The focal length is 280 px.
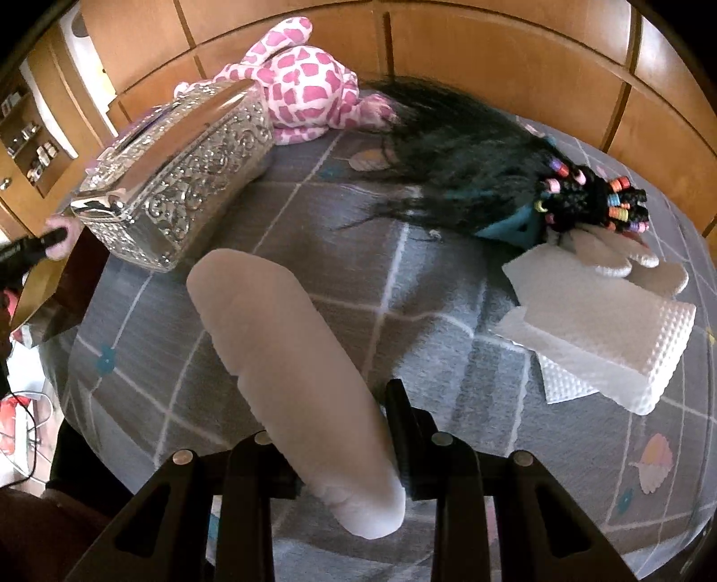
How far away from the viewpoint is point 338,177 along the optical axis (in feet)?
0.723

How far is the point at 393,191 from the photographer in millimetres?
206

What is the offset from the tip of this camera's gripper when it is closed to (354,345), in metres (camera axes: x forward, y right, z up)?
(0.022, 0.000, 0.019)

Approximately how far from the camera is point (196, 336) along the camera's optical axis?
163 millimetres

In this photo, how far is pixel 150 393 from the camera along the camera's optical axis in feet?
0.483

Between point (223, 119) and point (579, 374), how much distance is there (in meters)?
0.264

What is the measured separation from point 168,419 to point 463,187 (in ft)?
0.686

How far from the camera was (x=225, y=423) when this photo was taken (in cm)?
13.6

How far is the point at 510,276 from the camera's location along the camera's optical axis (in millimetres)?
147

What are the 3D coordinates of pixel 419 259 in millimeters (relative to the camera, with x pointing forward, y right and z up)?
(173, 44, 34)

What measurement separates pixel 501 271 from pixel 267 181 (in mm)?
213

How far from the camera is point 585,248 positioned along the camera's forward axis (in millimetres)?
97

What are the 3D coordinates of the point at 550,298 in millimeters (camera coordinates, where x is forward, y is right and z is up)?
(109, 96, 7)

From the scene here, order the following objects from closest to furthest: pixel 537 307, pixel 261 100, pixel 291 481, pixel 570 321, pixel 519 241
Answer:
pixel 291 481, pixel 570 321, pixel 537 307, pixel 519 241, pixel 261 100

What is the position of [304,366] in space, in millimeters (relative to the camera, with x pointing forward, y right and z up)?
(73, -13, -14)

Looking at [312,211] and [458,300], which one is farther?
[312,211]

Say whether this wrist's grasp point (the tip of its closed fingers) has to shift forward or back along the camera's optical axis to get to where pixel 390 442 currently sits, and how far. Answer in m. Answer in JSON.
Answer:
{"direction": "back", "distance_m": 0.046}

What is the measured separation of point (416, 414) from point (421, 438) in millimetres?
16

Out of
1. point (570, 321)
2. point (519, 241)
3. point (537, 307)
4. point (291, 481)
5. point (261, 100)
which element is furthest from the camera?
point (261, 100)

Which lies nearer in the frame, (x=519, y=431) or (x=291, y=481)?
(x=291, y=481)

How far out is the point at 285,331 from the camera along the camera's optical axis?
0.073 m

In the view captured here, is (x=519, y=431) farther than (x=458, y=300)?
No

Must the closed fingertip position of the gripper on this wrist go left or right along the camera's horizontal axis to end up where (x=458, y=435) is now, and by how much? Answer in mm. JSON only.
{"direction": "right", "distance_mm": 54}

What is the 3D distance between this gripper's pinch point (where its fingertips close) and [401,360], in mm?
32

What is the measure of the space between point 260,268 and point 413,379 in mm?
100

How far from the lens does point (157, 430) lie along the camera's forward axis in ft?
0.444

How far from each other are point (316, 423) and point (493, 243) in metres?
0.172
